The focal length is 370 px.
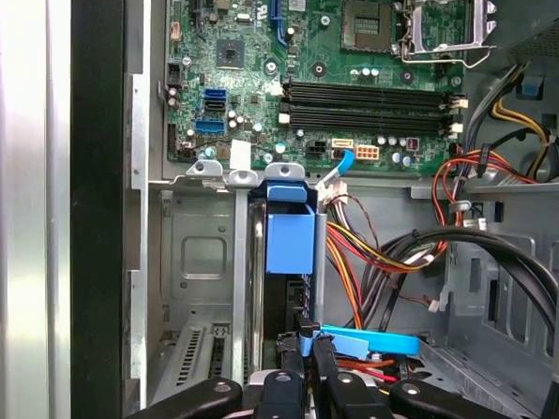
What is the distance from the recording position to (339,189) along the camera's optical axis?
30.6cm

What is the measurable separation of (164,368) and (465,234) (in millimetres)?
219

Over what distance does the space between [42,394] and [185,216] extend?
0.181 metres

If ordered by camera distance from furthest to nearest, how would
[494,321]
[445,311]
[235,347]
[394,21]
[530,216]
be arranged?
[445,311] → [394,21] → [494,321] → [530,216] → [235,347]

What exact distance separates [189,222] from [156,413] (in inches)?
9.05

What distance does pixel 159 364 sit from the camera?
0.237m

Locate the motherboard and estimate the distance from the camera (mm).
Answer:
[259,64], 298 mm

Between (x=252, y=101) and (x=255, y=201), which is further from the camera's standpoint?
(x=252, y=101)

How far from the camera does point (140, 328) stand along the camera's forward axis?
14.7cm

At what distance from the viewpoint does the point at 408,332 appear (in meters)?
0.336

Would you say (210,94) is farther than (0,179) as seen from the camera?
Yes

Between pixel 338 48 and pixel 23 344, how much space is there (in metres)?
0.287

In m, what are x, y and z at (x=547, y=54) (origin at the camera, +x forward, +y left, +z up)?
(0.291, -0.209, 0.121)

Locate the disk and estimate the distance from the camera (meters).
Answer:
(290, 242), 0.163 meters

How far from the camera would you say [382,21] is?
0.307 m

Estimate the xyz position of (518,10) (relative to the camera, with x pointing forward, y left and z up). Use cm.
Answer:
(26.9, -17.2, 14.4)

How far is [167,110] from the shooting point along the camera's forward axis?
0.295 metres

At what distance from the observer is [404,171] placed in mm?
317

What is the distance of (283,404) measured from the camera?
0.304 feet
